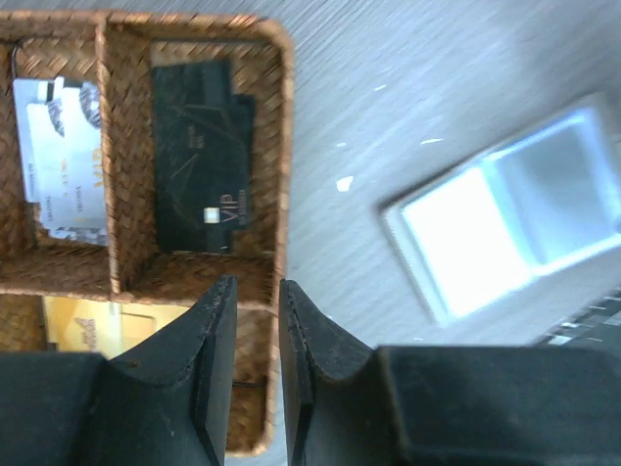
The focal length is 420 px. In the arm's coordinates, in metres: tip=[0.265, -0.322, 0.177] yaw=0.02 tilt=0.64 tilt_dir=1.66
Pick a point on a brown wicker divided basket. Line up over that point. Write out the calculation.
Brown wicker divided basket: at (102, 47)
Going straight down, the gripper lands at: (271, 208)
Error right in the picture ≈ -0.081 m
Error up in the picture ≈ 0.094 m
Picture right, in the arm's axes = (cos(yaw), sin(yaw)) = (cos(0.02), sin(0.02)) = (1.000, 0.020)
Picture up, in the arm's axes = (-sin(yaw), cos(yaw)) = (-0.020, 1.000)
Move = error right · picture right + error up · picture up = -0.081 · (1.000, 0.020) + 0.094 · (-0.020, 1.000) = (-0.083, 0.092) m
Target = tip + move = (0.265, -0.322) + (-0.083, 0.092) = (0.182, -0.230) m
Length of the move = √((-0.083)² + 0.092²) = 0.124 m
Already lined up (within 0.02 m)? 0.124 ≥ 0.02, so no
